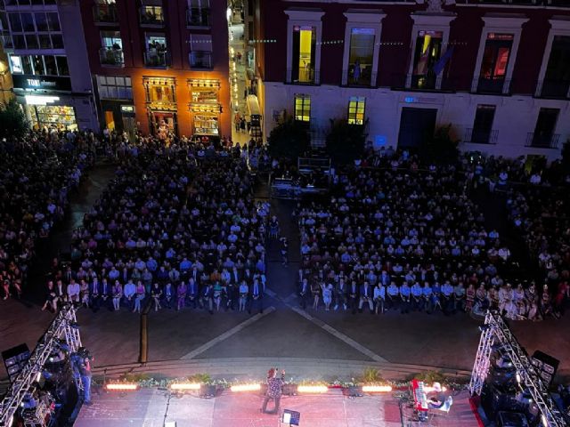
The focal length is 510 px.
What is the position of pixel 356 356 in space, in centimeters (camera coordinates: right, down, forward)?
(251, 501, 1798)

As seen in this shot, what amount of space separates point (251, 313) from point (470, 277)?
866cm

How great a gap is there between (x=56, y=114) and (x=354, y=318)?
96.9 feet

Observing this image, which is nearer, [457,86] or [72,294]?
[72,294]

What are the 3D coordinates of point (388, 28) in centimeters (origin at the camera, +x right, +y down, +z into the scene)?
(603, -1074, 2980)

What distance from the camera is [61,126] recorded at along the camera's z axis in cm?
3856

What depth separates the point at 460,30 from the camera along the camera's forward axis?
29438mm

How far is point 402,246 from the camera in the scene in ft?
72.2

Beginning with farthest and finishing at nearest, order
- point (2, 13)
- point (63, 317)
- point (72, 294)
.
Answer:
point (2, 13) > point (72, 294) > point (63, 317)

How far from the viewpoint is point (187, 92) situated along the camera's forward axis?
36125 millimetres

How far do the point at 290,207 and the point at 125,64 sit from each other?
56.0 ft

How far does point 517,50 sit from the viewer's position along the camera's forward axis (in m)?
29.5

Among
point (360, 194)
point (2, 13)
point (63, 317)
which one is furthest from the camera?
point (2, 13)

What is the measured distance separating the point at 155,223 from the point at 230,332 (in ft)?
21.9

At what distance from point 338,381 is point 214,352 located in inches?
175

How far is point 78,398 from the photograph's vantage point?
15797 millimetres

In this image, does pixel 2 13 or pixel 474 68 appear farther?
pixel 2 13

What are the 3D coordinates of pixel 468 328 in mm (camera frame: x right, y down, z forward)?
(6932, 4347, 19328)

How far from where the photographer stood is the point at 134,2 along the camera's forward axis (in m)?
33.7

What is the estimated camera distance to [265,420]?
608 inches

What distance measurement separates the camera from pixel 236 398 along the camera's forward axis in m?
16.2

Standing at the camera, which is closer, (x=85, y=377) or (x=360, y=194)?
(x=85, y=377)

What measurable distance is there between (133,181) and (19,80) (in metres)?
17.8
